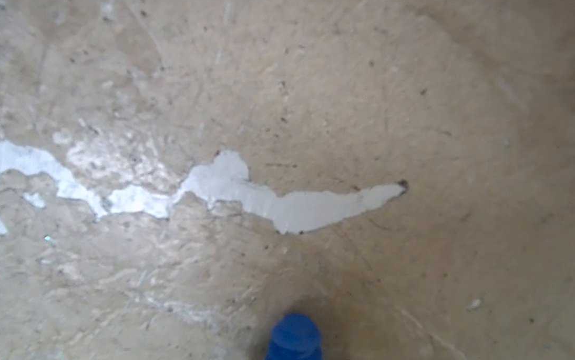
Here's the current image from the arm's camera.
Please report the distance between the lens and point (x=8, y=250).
Roughly 0.09m.

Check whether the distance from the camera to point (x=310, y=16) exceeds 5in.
nope

